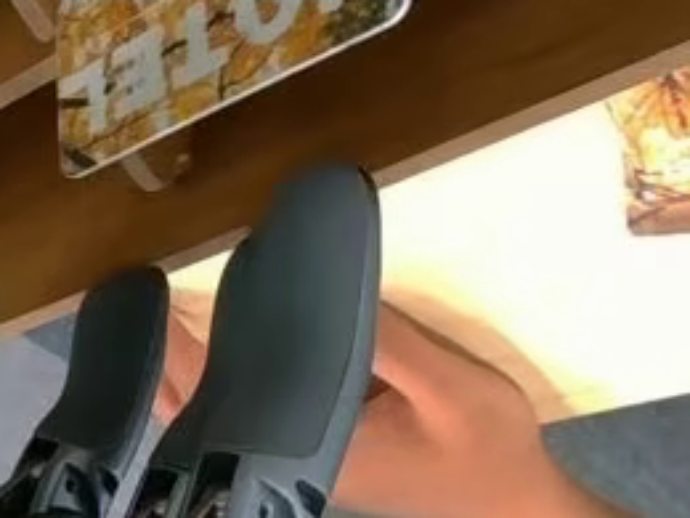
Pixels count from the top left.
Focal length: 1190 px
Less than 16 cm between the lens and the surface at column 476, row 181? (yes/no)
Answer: no
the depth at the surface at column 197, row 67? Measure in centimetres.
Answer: ~14.8 cm
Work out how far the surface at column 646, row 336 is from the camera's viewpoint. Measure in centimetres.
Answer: ~44.7 cm
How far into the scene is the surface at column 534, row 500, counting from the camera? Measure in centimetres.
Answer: ~46.9 cm
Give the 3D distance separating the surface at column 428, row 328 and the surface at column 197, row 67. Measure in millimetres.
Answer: ~312 mm
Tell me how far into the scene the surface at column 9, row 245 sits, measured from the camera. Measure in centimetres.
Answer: ~21.2 cm
